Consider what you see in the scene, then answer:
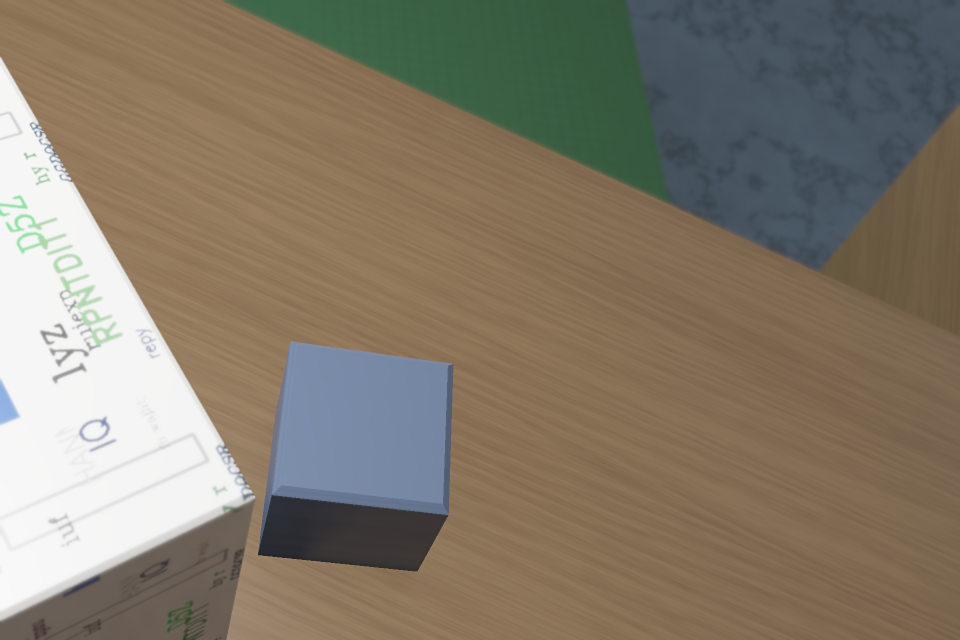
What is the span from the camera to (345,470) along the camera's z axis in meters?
0.20

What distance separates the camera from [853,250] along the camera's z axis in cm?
54.0

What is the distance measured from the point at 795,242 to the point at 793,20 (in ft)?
1.89

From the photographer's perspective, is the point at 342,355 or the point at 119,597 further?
the point at 342,355

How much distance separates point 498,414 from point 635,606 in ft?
0.16

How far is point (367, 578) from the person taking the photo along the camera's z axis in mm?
223

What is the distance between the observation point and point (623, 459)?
0.821ft

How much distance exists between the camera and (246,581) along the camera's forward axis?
0.22 m

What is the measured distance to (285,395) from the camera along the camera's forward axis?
0.21 m

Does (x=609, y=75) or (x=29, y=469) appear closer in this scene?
(x=29, y=469)

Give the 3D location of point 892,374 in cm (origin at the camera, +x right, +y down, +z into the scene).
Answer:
(9.8, 1.3, 28.1)

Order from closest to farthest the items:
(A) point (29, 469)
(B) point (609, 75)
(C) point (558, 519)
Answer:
1. (A) point (29, 469)
2. (C) point (558, 519)
3. (B) point (609, 75)

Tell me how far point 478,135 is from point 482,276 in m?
0.04

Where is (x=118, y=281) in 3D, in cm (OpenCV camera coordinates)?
(-4.8, -0.5, 15.5)

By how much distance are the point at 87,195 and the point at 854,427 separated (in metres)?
0.18

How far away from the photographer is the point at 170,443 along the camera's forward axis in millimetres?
145

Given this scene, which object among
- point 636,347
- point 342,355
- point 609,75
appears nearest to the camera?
point 342,355

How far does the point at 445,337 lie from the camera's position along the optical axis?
0.840 ft

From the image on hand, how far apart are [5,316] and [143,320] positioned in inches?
0.66

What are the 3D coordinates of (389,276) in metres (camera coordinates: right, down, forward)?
(-0.020, -0.010, 0.261)

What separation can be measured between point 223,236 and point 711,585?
12.7cm

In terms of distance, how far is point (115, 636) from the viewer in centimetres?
15.7

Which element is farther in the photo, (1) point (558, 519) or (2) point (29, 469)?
(1) point (558, 519)
